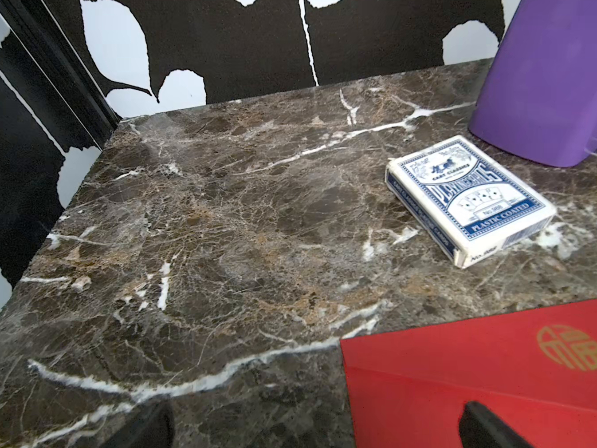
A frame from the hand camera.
The white card pack at (476, 208) is the goal: which vertical direction on screen gets the gold sticker at (565, 343) there?
up
Moving 1 inch along the pointing direction, do the gripper's fingertips undershoot the gold sticker at (565, 343)? True or false?
true
Is the gripper located left or right of the gold sticker at (565, 343) in the camera view?
left
Tell me: left or right, which way does the white card pack at (476, 208) have to move in this photo to be in line with the gripper?
left
